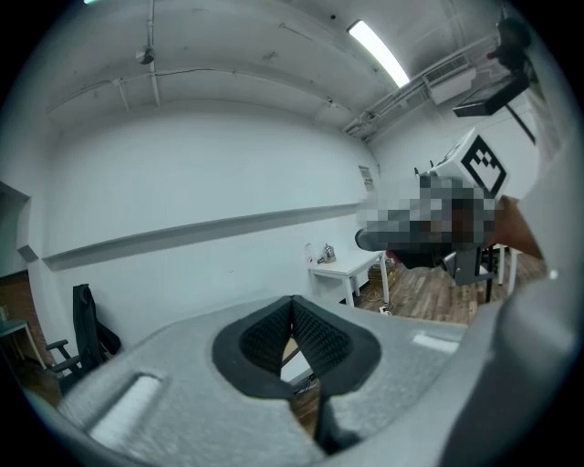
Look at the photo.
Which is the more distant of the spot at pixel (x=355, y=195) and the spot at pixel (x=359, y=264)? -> The spot at pixel (x=355, y=195).
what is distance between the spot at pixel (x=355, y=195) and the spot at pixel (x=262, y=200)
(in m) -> About 1.62 meters.
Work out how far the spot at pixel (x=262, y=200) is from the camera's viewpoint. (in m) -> About 1.35 meters.
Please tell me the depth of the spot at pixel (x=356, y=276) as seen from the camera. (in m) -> About 1.98 meters.
